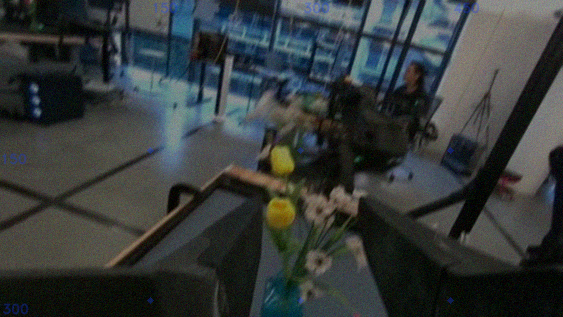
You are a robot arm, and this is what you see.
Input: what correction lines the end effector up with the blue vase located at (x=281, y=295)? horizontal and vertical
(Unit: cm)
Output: 1.5 centimeters left, 30.8 centimeters down
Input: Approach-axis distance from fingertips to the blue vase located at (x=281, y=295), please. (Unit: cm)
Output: 26.4 centimeters
